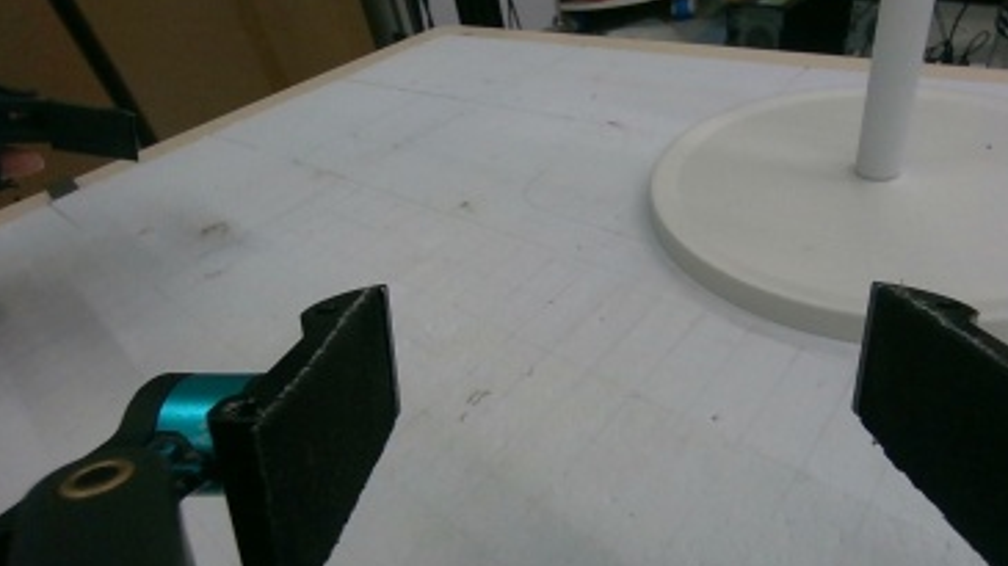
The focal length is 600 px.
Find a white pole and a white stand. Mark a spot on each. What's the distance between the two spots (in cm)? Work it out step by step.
White pole: pixel (890, 136), depth ≈ 25.3 cm
White stand: pixel (1003, 225), depth ≈ 22.3 cm
Gap across the image ≈ 4.9 cm
Depth gap = 25.3 - 22.3 = 3.0 cm
Distance = √(gap across the image² + depth gap²) = √(4.9² + 3.0²) = 5.7 cm
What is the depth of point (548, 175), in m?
0.34
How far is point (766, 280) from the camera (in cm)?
22.2
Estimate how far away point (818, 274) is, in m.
0.22
